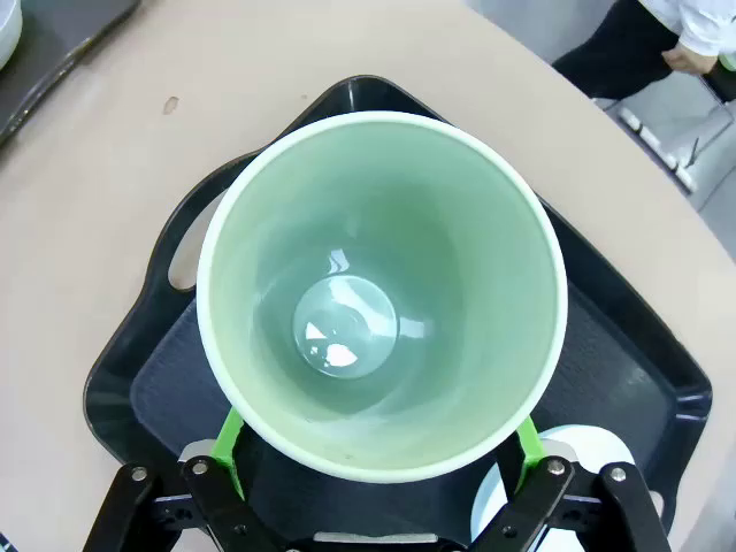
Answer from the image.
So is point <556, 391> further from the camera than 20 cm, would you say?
Yep.
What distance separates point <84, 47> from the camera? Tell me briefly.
Looks like 23.1 cm.
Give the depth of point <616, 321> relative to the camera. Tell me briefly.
Maybe 27.5 cm.
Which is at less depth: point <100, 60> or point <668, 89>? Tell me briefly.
Going with point <100, 60>.
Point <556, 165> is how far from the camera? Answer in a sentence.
Its depth is about 29.3 cm.
